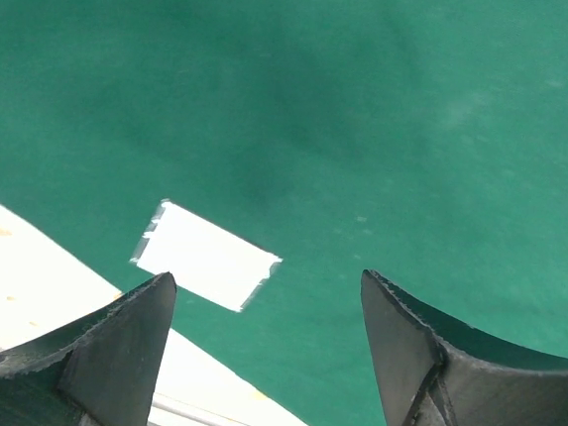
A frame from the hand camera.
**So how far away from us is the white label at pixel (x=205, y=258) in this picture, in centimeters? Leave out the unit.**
22.4

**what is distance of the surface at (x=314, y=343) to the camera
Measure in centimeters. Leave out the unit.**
25.6

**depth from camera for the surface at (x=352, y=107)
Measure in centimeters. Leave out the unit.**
17.9

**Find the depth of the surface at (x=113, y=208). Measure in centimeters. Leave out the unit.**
21.0

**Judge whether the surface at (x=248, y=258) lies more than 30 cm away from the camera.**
no

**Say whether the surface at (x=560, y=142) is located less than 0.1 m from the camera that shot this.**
no

